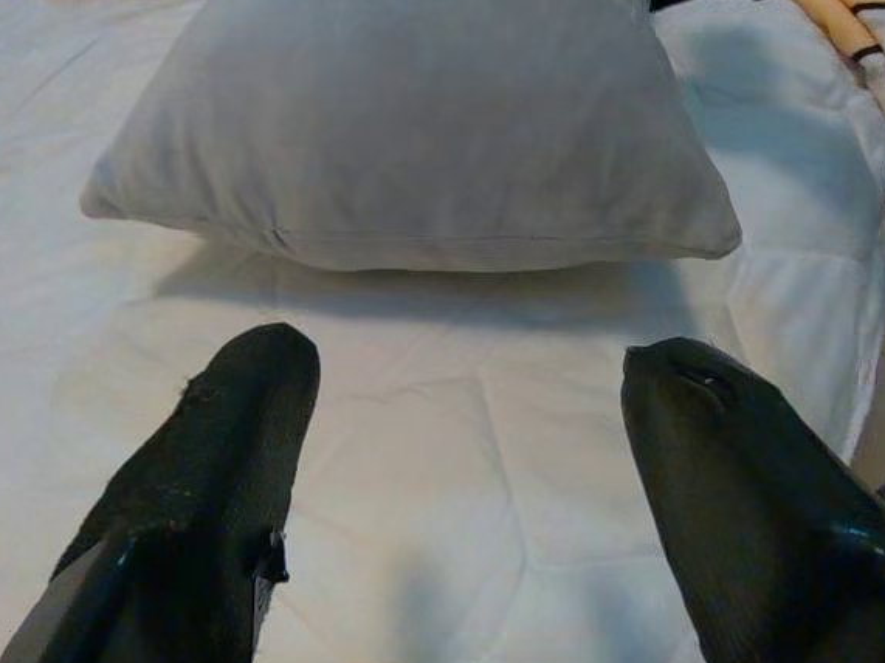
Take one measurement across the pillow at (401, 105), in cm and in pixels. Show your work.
True size ≈ 21.5 cm
Endpoints: (135, 105), (685, 105)
Apparent size = 685 - 135 = 550 px
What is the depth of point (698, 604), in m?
0.08
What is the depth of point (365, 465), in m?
0.25
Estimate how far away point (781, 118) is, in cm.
32.7
